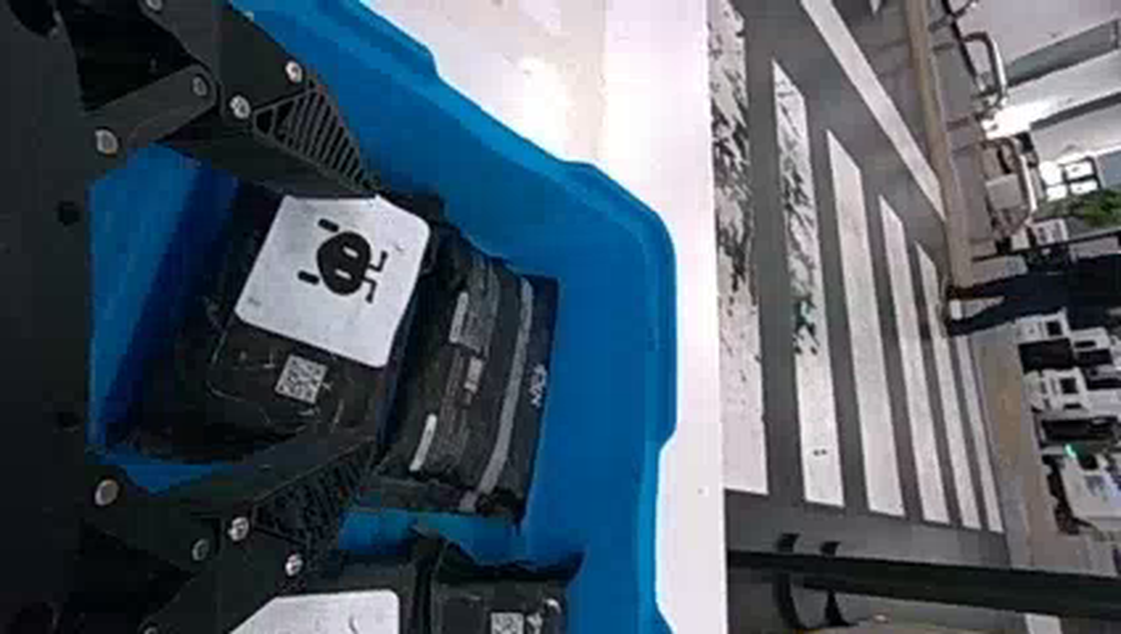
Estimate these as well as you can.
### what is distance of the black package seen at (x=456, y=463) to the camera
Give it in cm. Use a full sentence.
From where the picture was taken, the black package seen at (x=456, y=463) is about 26.0 cm away.

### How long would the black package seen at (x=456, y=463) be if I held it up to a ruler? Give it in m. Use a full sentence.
Physically, the black package seen at (x=456, y=463) is about 0.120 m in length.

